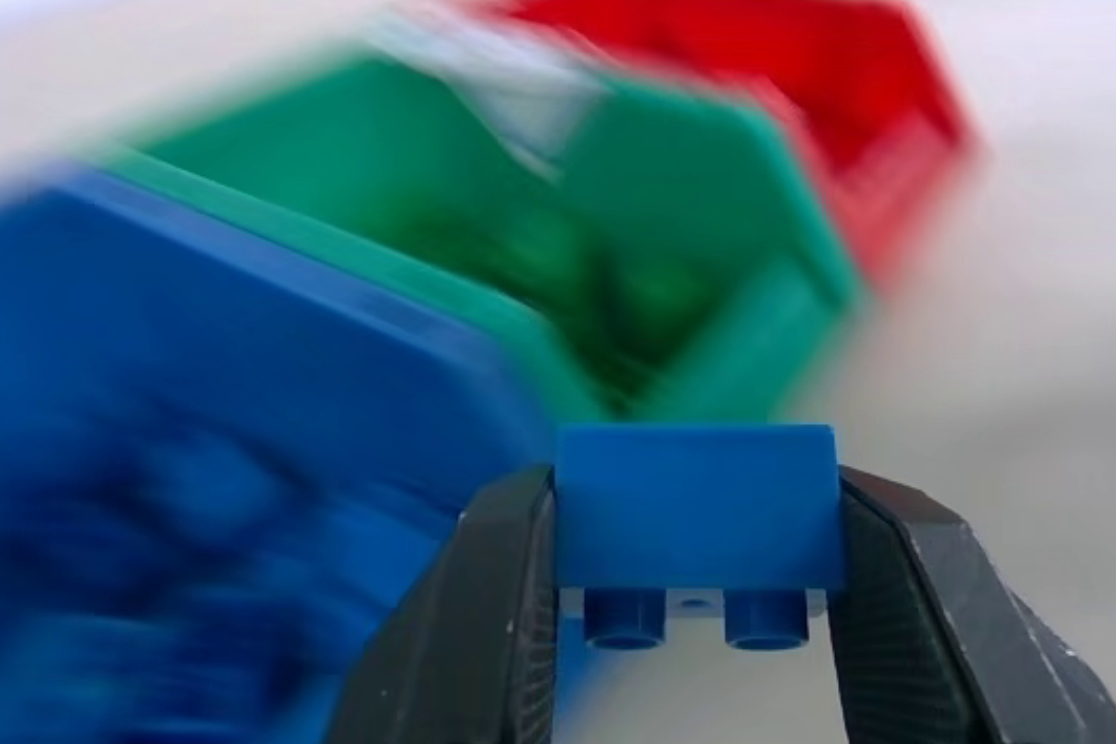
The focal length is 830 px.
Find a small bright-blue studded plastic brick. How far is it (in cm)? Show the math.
Location: (682, 518)
Opposite edges: (699, 427), (699, 612)
Size in pixels = 612 - 427 = 185 px
Physical size ≈ 2.2 cm
Distance from the camera = focal length · physical size / size in pixels = 830 · 2.2 / 185 = 9.9 cm
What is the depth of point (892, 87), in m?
0.321
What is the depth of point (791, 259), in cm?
23.8
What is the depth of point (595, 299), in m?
0.261
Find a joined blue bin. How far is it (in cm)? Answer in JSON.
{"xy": [228, 444], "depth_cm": 22.5}
